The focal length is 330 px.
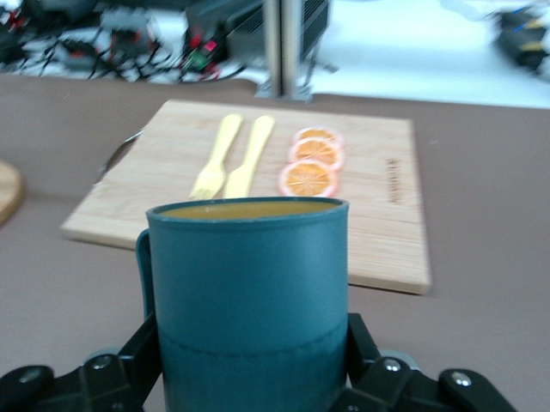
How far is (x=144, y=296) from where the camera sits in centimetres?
14.9

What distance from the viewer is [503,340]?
238mm

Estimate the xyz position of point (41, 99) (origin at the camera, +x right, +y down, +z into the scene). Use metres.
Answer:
(-0.369, -0.173, 0.516)

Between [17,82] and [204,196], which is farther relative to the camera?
[17,82]

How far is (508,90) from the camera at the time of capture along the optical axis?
502 mm

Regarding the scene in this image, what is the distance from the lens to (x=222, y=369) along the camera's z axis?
0.355 feet

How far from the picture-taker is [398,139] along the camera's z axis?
1.274 feet

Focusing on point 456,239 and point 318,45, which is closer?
point 456,239

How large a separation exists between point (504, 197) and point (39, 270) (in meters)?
0.45

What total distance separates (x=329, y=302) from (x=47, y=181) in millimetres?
390

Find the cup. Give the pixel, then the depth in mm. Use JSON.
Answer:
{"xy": [249, 291], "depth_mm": 101}

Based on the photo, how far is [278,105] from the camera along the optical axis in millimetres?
470

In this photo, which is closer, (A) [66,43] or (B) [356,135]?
(B) [356,135]

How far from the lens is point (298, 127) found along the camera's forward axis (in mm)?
409

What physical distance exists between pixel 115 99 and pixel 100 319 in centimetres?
36.8

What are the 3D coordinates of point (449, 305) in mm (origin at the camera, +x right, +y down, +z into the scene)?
(134, 75, 258)

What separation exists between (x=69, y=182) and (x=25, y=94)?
27.5 cm

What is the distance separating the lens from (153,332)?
0.13 meters
